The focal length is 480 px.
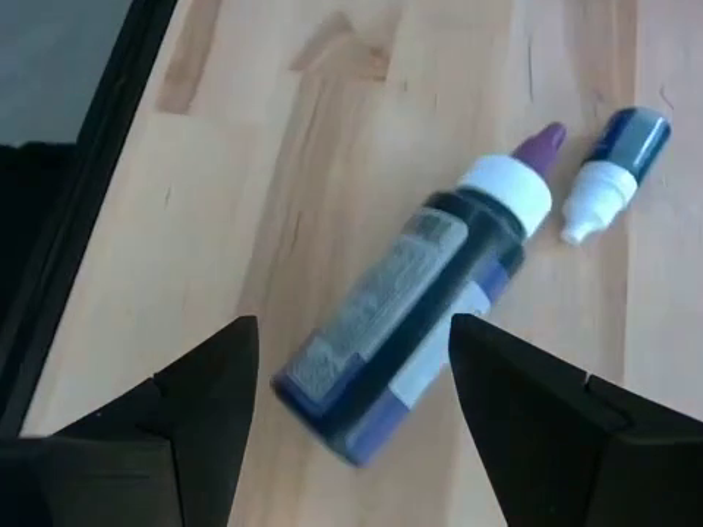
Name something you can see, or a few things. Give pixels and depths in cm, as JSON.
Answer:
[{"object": "dark bottle", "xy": [418, 316], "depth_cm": 12.4}, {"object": "small blue-capped bottle", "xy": [615, 167], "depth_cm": 15.1}]

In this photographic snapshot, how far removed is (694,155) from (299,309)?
0.475 ft

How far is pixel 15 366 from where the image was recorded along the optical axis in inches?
6.19

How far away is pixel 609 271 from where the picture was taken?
0.159m

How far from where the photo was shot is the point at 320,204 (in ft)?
0.560

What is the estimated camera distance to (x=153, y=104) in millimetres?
187

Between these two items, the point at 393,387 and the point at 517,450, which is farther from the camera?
the point at 393,387

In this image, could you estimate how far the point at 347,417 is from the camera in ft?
0.387

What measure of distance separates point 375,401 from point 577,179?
9.8 cm

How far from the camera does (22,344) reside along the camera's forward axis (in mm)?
159

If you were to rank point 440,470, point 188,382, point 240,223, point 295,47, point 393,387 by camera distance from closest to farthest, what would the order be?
point 188,382
point 393,387
point 440,470
point 240,223
point 295,47

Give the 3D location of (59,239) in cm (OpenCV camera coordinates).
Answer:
(-11.0, -0.9, 17.1)

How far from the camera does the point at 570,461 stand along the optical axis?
67mm

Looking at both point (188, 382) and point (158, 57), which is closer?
point (188, 382)

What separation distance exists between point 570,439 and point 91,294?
0.518ft

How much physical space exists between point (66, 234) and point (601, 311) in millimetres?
188

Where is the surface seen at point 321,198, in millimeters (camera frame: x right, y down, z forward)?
(-11, -23, 171)

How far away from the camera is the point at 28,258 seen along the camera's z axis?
169 millimetres
